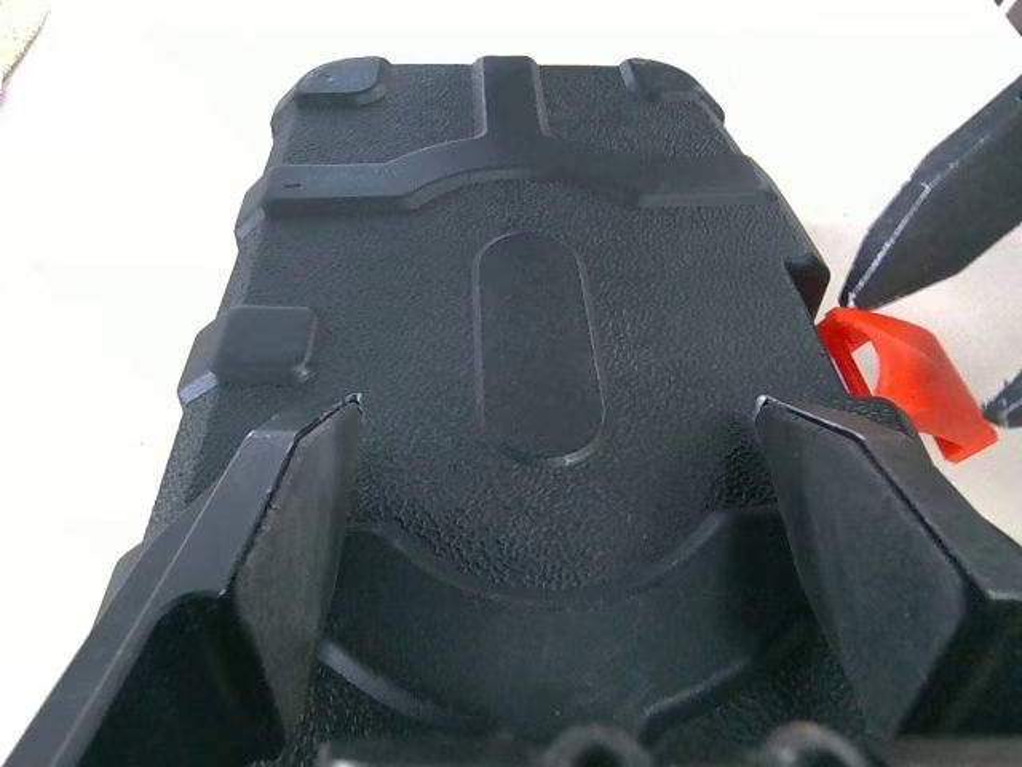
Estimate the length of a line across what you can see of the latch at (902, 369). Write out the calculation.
True size ≈ 3.8 cm
Opposite edges: (826, 315), (996, 436)
Size in pixels = √((996 − 826)² + (436 − 315)²) = 209 px
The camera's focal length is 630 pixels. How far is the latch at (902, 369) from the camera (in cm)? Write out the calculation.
Depth = focal length × true size / size in pixels = 630 × 3.8 / 209 = 11.5 cm
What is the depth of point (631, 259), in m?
0.129
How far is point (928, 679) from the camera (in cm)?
6.2
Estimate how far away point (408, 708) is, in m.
0.080
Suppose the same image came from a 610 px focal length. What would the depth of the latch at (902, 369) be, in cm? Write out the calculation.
Depth = focal length × true size / size in pixels = 610 × 3.8 / 209 = 11.1 cm
